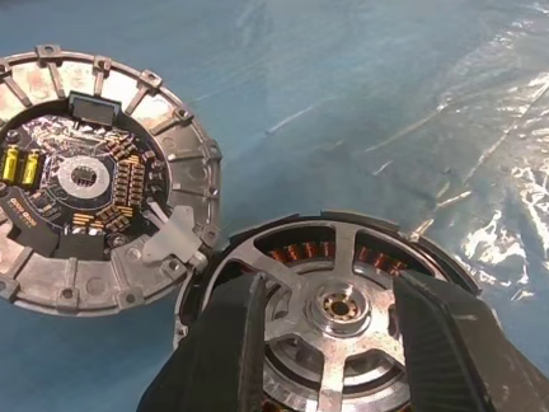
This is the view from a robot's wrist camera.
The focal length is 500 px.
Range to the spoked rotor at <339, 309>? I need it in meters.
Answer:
0.137
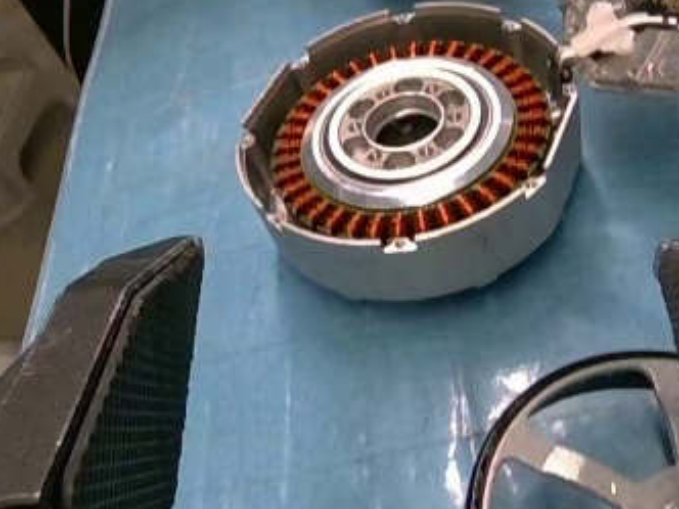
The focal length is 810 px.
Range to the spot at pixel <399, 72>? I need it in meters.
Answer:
0.237
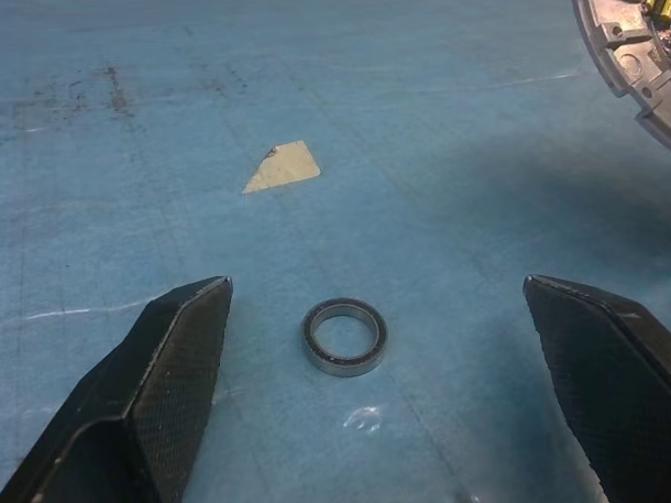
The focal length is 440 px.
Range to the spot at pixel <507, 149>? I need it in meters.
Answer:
0.182
